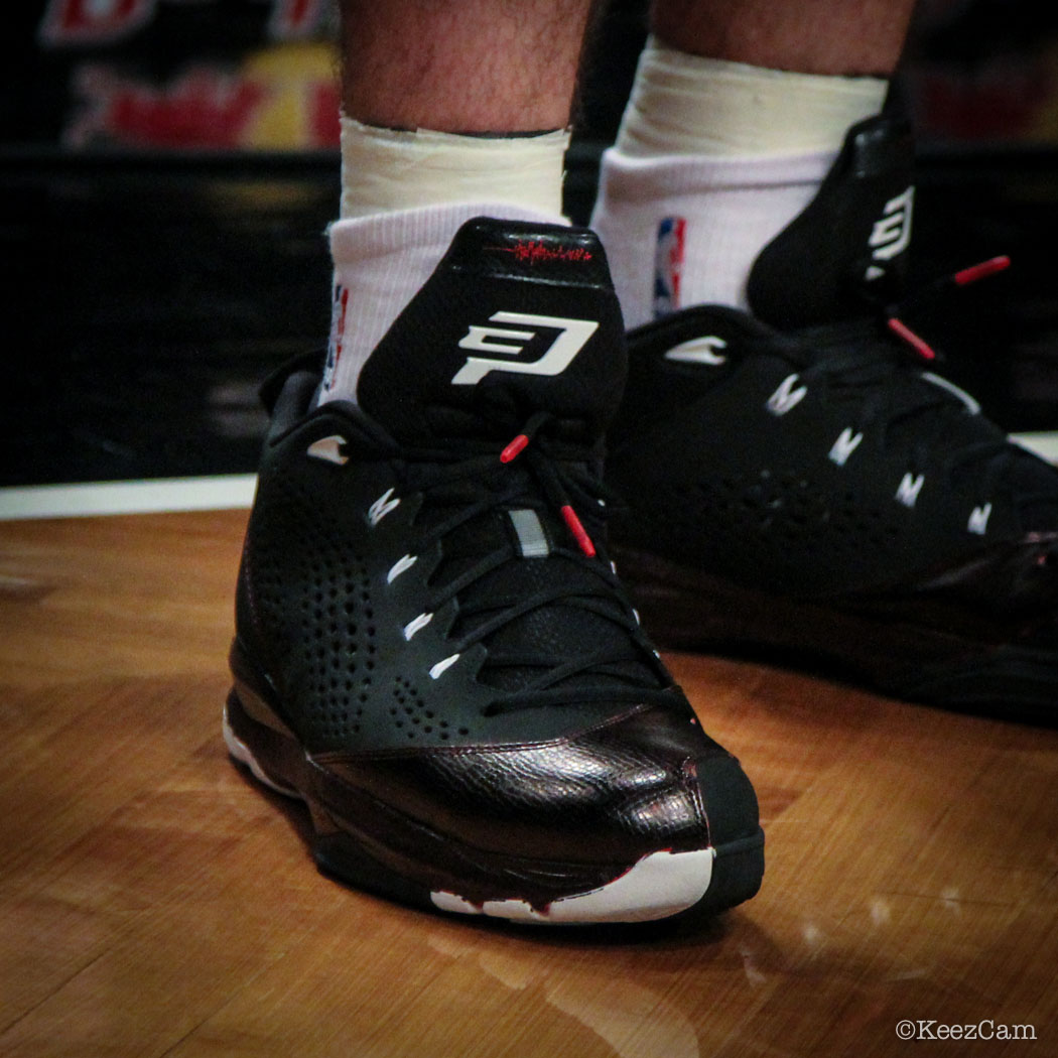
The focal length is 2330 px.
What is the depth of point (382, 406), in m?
0.804
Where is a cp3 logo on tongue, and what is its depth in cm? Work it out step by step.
Location: (519, 343)
Opposite edges: (451, 377), (598, 328)
Size in the image = sqrt((598 - 451)^2 + (377 - 328)^2) = 155 px
Physical size ≈ 5.2 cm
Depth = focal length * physical size / size in the image = 2330 * 5.2 / 155 = 78.2 cm
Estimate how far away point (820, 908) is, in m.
0.763
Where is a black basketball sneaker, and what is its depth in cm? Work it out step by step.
Location: (479, 617)
Opposite edges: (457, 236), (536, 918)
Size in the image = sqrt((536 - 457)^2 + (918 - 236)^2) = 687 px
Physical size ≈ 23.1 cm
Depth = focal length * physical size / size in the image = 2330 * 23.1 / 687 = 78.3 cm
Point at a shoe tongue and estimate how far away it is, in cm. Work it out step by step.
Location: (503, 340)
Opposite edges: (365, 409), (611, 284)
Size in the image = sqrt((611 - 365)^2 + (409 - 284)^2) = 276 px
Physical size ≈ 9.3 cm
Depth = focal length * physical size / size in the image = 2330 * 9.3 / 276 = 78.5 cm
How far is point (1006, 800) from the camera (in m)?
0.842
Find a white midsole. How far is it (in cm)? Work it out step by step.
Location: (594, 906)
Opposite edges: (231, 754), (692, 906)
Size in the image = sqrt((692 - 231)^2 + (906 - 754)^2) = 485 px
Physical size ≈ 15.2 cm
Depth = focal length * physical size / size in the image = 2330 * 15.2 / 485 = 73.0 cm
